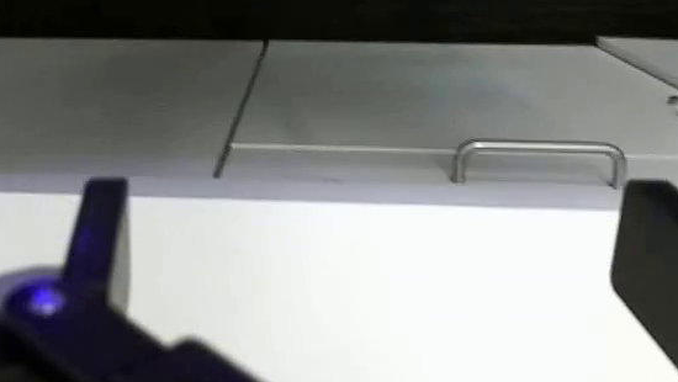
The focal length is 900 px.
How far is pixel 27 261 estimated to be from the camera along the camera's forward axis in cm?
50.9

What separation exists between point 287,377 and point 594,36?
0.987 meters

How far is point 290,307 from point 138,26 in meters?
0.947

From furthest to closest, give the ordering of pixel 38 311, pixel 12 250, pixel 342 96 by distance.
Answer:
pixel 342 96 → pixel 12 250 → pixel 38 311

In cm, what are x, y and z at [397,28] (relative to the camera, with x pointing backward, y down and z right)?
(-135.9, -24.2, 8.5)

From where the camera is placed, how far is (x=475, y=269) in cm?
51.6

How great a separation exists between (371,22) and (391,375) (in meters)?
0.897

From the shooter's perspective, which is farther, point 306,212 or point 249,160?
point 249,160

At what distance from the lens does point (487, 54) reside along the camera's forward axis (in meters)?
1.200

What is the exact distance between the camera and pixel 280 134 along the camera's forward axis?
747mm

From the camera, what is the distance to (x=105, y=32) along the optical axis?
1372mm

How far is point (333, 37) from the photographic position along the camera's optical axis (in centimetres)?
136.2

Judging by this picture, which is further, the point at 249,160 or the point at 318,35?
the point at 318,35

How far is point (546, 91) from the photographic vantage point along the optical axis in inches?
37.50

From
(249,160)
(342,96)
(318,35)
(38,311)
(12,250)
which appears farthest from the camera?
(318,35)

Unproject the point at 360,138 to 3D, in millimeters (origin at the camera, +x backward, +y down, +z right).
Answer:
(-743, -43, 16)

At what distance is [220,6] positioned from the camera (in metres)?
1.351

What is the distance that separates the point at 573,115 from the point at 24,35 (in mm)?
905

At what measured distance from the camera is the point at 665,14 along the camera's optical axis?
136.8 centimetres

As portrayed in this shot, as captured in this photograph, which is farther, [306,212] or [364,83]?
[364,83]

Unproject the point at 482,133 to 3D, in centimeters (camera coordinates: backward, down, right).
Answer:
(-77.4, -4.9, 11.6)

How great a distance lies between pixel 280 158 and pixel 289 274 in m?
0.180

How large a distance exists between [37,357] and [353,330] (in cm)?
42.7
